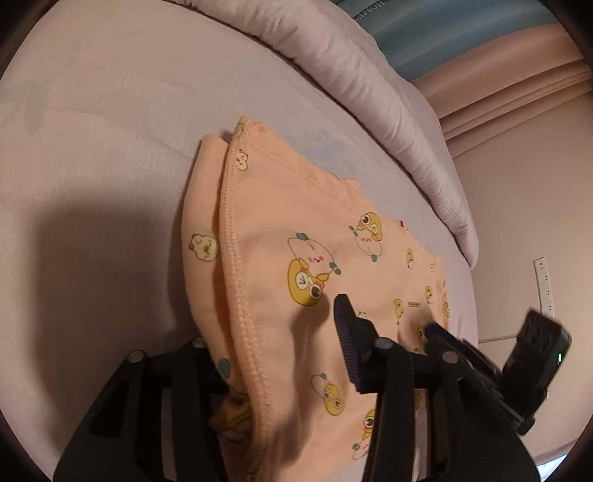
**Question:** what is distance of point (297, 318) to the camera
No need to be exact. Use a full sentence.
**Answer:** The camera is separated from point (297, 318) by 0.11 m.

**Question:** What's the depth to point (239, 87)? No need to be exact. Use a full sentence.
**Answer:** From the viewpoint of this photo, point (239, 87) is 0.16 m away.

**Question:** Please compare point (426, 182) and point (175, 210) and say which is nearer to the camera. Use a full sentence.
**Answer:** Between point (426, 182) and point (175, 210), the one more in the foreground is point (175, 210).

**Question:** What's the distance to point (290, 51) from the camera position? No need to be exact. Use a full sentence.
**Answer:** The range from the camera to point (290, 51) is 0.20 m.

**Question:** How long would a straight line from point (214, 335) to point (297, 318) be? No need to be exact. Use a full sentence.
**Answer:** The actual distance between point (214, 335) and point (297, 318) is close to 0.05 m.

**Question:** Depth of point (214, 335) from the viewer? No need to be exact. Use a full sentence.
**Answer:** The distance from the camera to point (214, 335) comes out to 0.08 m.

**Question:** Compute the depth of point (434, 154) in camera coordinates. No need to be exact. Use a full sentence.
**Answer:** Relative to the camera, point (434, 154) sits at a depth of 0.33 m.

